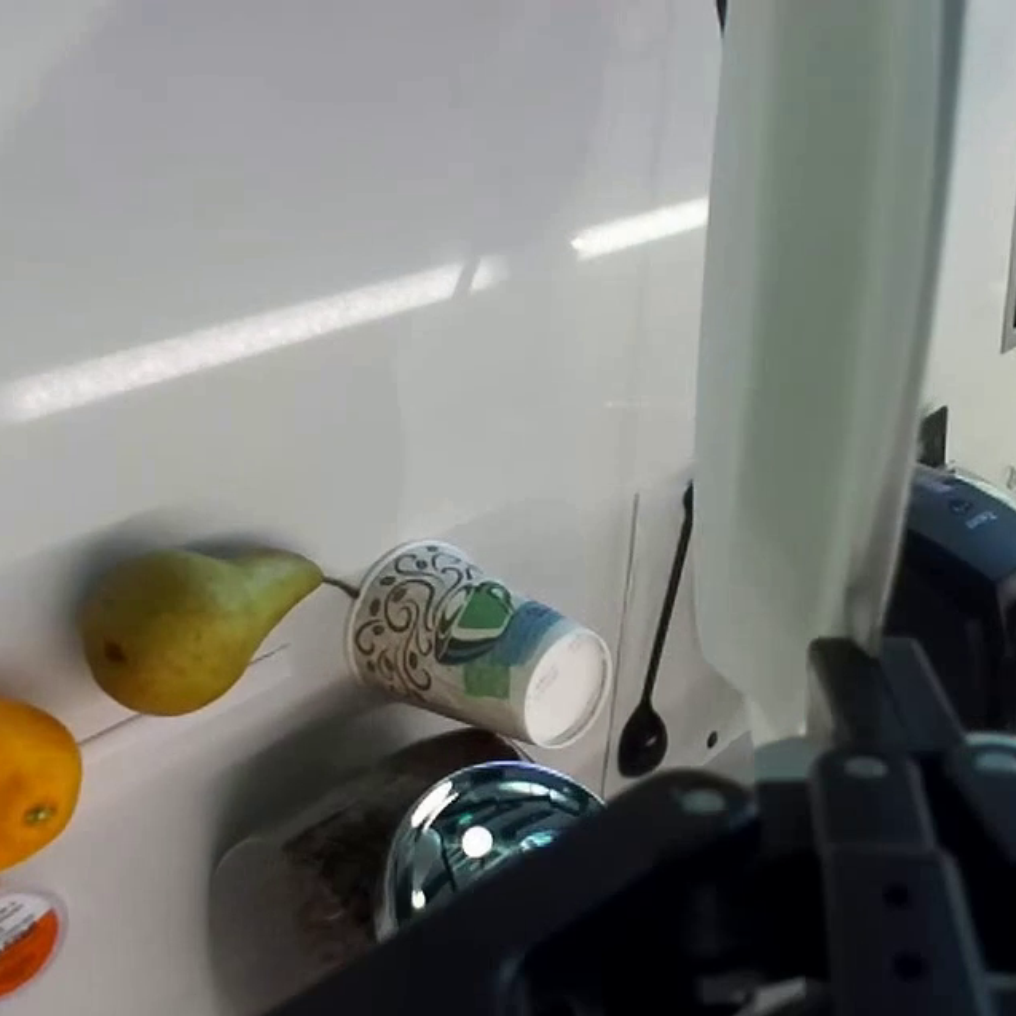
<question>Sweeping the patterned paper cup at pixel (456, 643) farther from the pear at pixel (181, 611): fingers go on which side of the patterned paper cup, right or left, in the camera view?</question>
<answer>left</answer>
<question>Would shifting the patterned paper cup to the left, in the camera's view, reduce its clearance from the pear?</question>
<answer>yes</answer>
